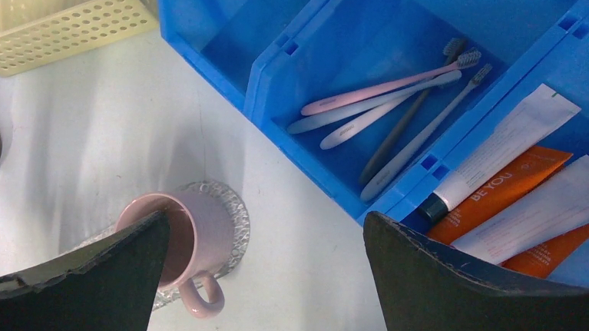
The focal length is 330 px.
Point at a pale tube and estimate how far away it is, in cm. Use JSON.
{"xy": [549, 212], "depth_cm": 26.7}
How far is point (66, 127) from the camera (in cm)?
45.3
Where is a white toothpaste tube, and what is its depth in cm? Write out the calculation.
Pixel: (544, 110)
Edges: (418, 210), (562, 96)
Size in the image = √((562 − 418)² + (210 − 96)²) = 184 px
Actual size ≈ 17.4 cm
Distance = focal length × actual size / size in the image = 330 × 17.4 / 184 = 31.2 cm
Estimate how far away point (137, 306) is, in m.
0.113
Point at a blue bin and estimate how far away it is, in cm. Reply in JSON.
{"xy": [284, 50], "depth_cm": 27.2}
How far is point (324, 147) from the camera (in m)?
0.355
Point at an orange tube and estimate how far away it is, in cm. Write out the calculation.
Pixel: (537, 163)
Edges: (488, 180), (508, 206)
Size in the image = √((508 − 488)² + (206 − 180)²) = 33 px
Actual size ≈ 2.8 cm
Distance = focal length × actual size / size in the image = 330 × 2.8 / 33 = 28.0 cm
